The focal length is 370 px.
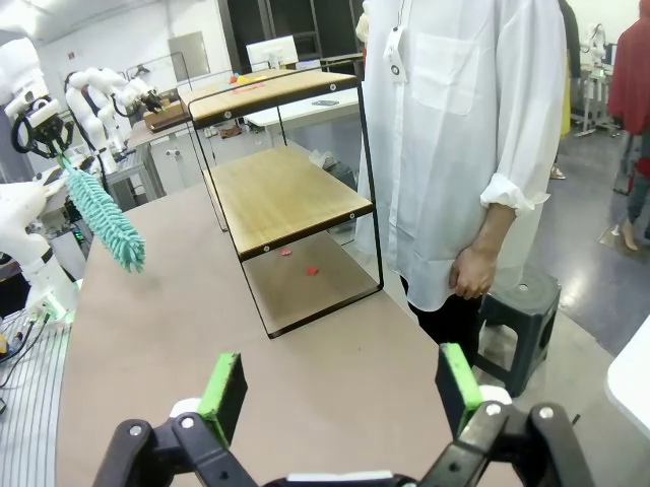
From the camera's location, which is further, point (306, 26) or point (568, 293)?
point (306, 26)

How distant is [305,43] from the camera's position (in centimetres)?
652.5

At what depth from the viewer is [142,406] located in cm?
46.9

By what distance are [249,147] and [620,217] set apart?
162.06 inches

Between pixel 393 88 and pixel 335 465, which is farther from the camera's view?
pixel 393 88

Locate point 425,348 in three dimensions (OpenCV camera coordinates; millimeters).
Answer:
(140, 135, 489)

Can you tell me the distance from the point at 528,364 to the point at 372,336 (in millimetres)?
867

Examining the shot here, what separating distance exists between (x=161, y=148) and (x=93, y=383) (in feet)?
9.021

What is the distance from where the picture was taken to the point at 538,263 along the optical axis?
169.2cm

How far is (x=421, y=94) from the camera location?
60.4 centimetres

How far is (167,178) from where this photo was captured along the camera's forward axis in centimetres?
298.5

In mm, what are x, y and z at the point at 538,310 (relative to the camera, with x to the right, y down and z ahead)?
(662, 182, 993)

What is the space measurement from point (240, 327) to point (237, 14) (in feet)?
22.704

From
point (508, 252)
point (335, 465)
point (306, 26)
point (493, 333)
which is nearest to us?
point (335, 465)

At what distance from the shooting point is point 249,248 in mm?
473

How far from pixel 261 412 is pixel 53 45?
6644mm

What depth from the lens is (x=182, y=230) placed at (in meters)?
0.910

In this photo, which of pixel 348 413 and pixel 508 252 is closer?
pixel 348 413

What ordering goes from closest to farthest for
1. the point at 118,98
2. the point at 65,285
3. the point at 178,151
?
the point at 65,285
the point at 118,98
the point at 178,151

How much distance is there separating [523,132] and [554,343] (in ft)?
3.660

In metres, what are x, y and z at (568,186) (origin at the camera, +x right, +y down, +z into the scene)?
(1.803, -0.491, 2.270)

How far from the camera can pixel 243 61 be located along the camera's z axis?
606.6 cm

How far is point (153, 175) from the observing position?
264.1cm
